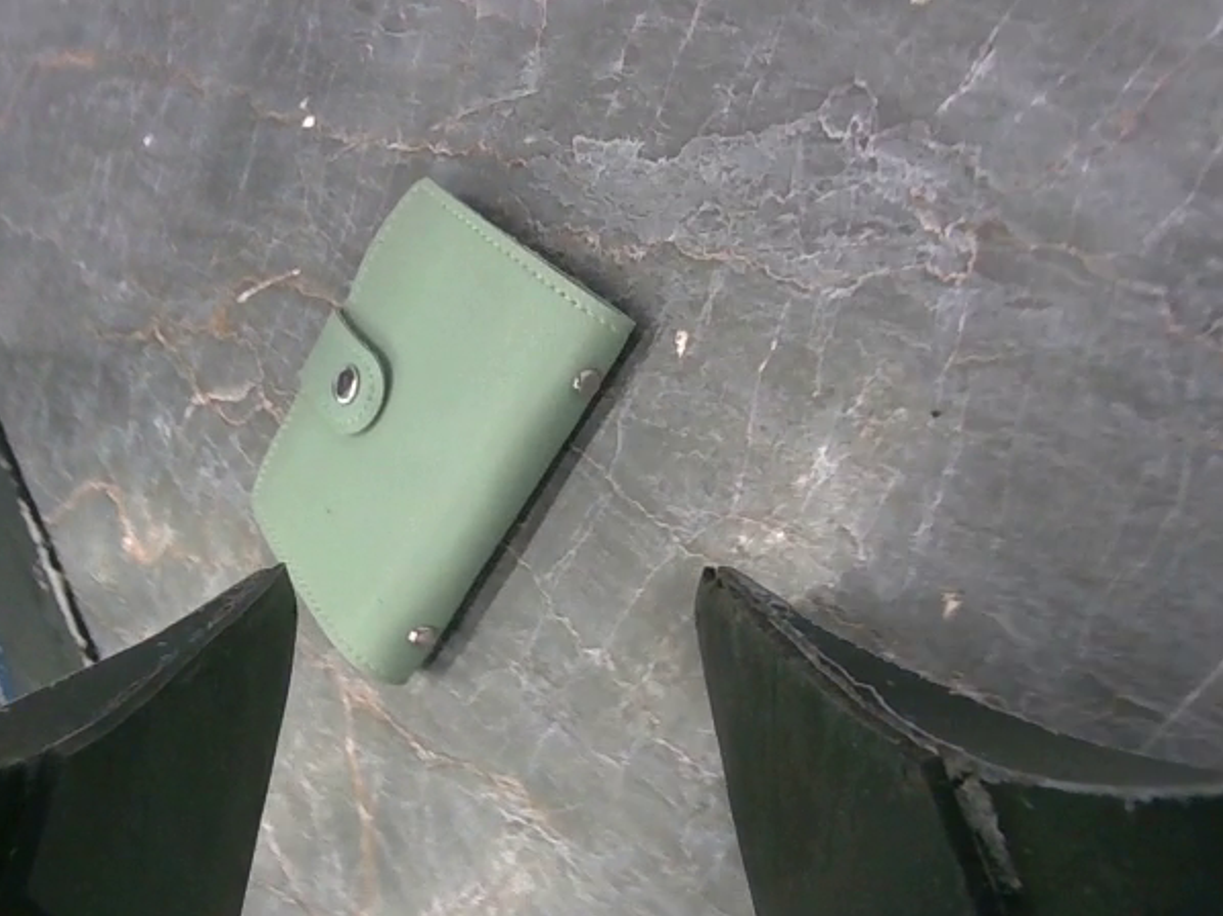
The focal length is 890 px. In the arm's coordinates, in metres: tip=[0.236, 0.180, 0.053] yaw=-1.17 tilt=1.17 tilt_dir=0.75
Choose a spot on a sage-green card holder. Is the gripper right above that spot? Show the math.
Sage-green card holder: pixel (467, 348)
Spot straight below the gripper: (636, 593)
Error right in the image ≈ -0.031 m
Error up in the image ≈ 0.055 m
Image right, in the arm's axes = (cos(yaw), sin(yaw)) = (cos(-1.17), sin(-1.17)) = (0.390, -0.921)
Image up, in the arm's axes = (-sin(yaw), cos(yaw)) = (0.921, 0.390)
Move = error right · image right + error up · image up = -0.031 · (0.390, -0.921) + 0.055 · (0.921, 0.390) = (0.039, 0.050) m
New position = tip + move = (0.236, 0.180) + (0.039, 0.050) = (0.275, 0.230) m
Length of the move = √(0.039² + 0.050²) = 0.063 m
Lined up (within 0.02 m)? 0.063 ≥ 0.02, so no
